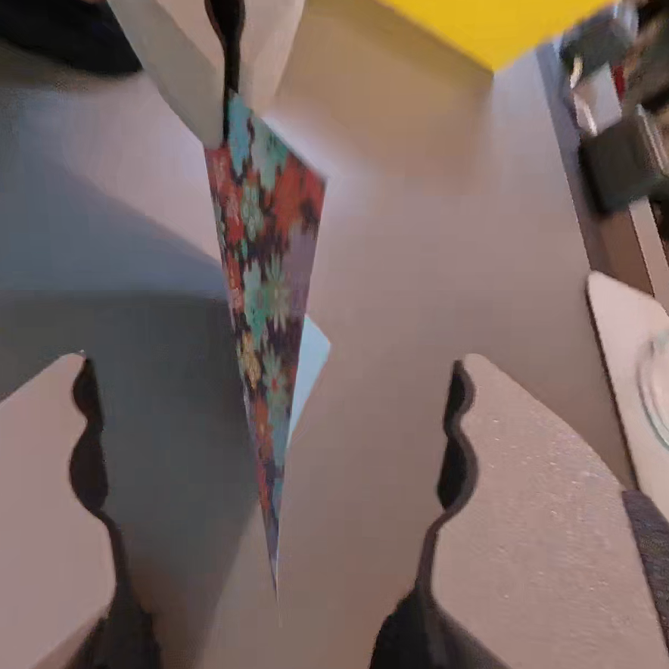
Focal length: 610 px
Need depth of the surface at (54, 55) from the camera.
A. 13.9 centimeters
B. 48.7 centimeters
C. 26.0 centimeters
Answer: C
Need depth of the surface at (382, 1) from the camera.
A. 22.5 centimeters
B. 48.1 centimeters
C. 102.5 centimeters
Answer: B
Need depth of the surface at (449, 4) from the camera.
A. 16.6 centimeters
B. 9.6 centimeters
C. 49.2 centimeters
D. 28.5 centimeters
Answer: C
